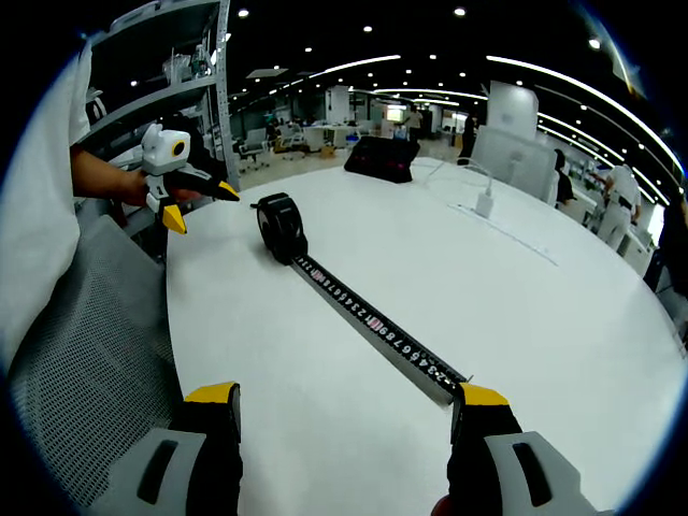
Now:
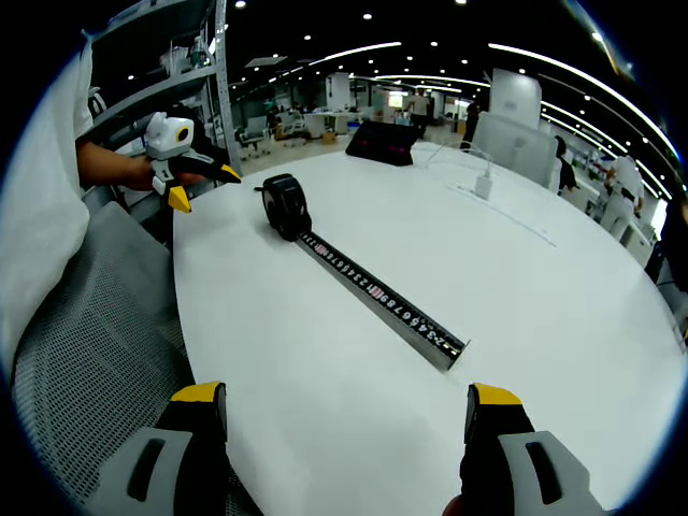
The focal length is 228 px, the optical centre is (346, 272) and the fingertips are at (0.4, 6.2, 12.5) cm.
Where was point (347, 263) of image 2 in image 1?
[345, 292]
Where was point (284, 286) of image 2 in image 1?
[278, 313]
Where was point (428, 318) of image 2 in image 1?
[429, 353]
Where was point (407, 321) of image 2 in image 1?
[407, 356]
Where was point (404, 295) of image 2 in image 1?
[404, 328]
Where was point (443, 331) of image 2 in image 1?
[444, 366]
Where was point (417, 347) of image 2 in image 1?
[417, 382]
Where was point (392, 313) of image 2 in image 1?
[392, 346]
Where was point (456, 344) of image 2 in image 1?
[457, 379]
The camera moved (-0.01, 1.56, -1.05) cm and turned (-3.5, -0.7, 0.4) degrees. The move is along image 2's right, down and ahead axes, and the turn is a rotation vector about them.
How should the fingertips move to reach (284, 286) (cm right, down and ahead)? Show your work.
In image 1: (278, 313)
Lens distortion: too large to triangulate
Depth by eye ≈ 24.9 cm
Right of the camera ≈ -7.0 cm
Down from the camera ≈ 1.5 cm
From the fingertips = (right, down, depth) - fingertips = (-7.0, 1.5, 24.9) - (0.4, 6.2, 12.5) = (-7.4, -4.7, 12.4) cm
Between the fingers? no
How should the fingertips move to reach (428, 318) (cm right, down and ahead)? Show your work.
In image 1: (429, 353)
Lens distortion: too large to triangulate
Depth by eye ≈ 19.4 cm
Right of the camera ≈ 7.4 cm
Down from the camera ≈ 4.2 cm
From the fingertips = (right, down, depth) - fingertips = (7.4, 4.2, 19.4) - (0.4, 6.2, 12.5) = (7.0, -2.0, 6.9) cm
Between the fingers? no
